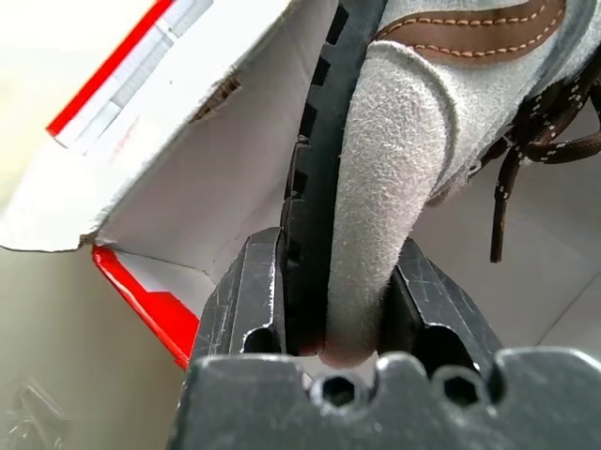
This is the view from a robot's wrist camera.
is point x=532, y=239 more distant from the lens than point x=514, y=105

Yep.

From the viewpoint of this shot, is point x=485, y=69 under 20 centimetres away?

Yep.

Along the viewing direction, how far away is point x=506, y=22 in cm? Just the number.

6.8

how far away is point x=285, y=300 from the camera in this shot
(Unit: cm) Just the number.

7.4

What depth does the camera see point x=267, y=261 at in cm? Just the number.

7.3

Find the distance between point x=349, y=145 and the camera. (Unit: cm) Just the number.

6.6

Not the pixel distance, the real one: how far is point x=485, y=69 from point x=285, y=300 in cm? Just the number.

5.8

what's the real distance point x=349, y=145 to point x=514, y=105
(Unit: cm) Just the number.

3.7

